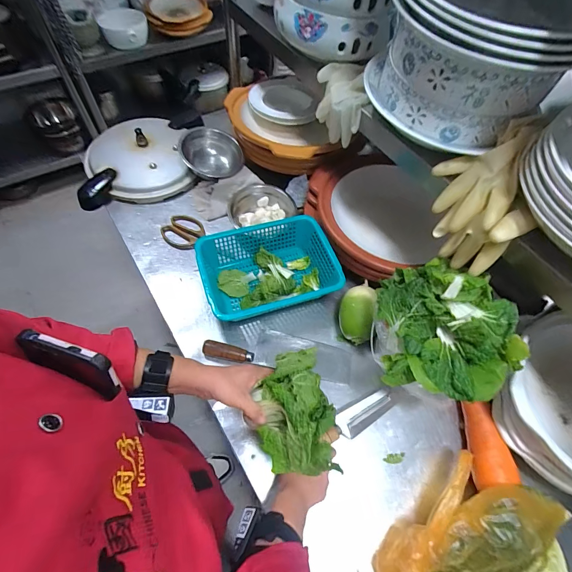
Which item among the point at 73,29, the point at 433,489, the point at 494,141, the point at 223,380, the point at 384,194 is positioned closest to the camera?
the point at 223,380

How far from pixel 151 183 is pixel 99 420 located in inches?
29.36

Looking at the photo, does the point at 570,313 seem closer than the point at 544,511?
No

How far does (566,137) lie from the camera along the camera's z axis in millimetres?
474

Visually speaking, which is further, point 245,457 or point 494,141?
point 245,457

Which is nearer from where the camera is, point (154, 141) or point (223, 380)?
point (223, 380)

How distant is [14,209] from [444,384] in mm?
2148

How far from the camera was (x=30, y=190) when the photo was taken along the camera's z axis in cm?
171.5

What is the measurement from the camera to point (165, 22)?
1.451m

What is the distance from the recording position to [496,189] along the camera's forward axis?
50.1cm

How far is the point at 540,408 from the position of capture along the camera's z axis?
557 mm

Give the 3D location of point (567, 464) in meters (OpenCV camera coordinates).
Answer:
(0.447, 0.283, 0.505)

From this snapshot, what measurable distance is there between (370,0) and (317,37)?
10.6cm

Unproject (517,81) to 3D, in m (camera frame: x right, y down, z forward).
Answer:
(0.315, -0.277, 0.442)

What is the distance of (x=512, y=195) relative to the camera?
0.492 m

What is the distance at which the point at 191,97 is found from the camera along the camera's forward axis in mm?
1984

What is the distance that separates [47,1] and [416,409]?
70.59 inches

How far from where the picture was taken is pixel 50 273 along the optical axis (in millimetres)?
1858

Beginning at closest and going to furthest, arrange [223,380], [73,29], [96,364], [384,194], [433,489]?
[96,364], [223,380], [433,489], [384,194], [73,29]

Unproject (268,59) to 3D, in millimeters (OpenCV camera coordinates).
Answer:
(-110, -1472, 2126)

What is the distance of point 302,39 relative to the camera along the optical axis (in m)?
0.640

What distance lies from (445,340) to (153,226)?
2.350ft

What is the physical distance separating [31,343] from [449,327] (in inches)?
20.12
